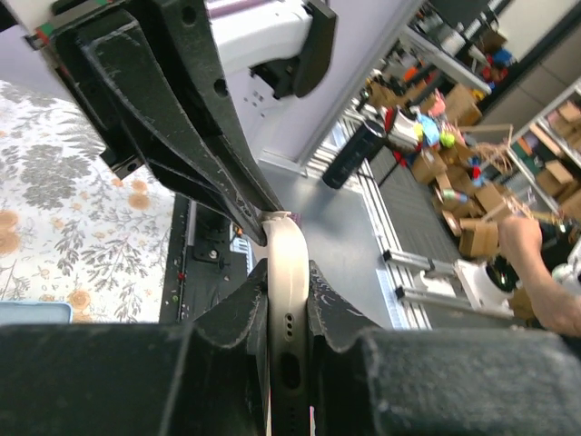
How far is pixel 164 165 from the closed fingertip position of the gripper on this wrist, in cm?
9.6

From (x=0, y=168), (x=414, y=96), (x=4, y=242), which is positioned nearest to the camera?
(x=4, y=242)

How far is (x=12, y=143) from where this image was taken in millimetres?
617

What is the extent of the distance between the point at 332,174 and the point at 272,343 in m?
0.915

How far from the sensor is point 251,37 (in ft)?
1.080

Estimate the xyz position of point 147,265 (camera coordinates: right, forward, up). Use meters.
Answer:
(-0.243, 0.594, -0.075)

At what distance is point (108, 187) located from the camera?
0.655 m

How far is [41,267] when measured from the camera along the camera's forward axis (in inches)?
20.12

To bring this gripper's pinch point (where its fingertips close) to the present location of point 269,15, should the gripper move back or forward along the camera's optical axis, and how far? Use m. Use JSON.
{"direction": "forward", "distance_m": 0.188}

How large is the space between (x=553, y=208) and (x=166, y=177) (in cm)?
397.5

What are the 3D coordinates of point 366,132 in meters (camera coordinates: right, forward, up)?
(0.187, 0.887, 0.223)

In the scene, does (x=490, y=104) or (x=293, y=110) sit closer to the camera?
(x=293, y=110)

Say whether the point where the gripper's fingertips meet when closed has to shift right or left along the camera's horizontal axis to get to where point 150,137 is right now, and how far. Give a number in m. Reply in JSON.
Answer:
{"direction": "left", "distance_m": 0.072}

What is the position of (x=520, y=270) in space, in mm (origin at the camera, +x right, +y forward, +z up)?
(521, 798, -111)

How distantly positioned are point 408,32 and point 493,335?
1074 millimetres

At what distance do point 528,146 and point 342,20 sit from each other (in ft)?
12.431

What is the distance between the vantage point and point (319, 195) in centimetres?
96.2

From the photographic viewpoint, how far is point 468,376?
3.1 centimetres

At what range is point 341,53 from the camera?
2.620 ft

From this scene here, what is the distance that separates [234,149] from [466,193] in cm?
355.7

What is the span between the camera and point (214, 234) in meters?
0.694

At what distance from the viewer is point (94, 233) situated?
584 millimetres

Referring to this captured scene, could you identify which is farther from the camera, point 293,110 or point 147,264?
point 293,110

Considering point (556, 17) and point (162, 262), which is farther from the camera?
point (556, 17)

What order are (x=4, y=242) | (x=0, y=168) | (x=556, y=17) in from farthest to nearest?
1. (x=556, y=17)
2. (x=0, y=168)
3. (x=4, y=242)

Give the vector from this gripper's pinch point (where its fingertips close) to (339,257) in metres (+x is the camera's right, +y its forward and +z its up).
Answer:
(0.114, 0.690, -0.066)

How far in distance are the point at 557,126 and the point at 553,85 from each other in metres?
0.941
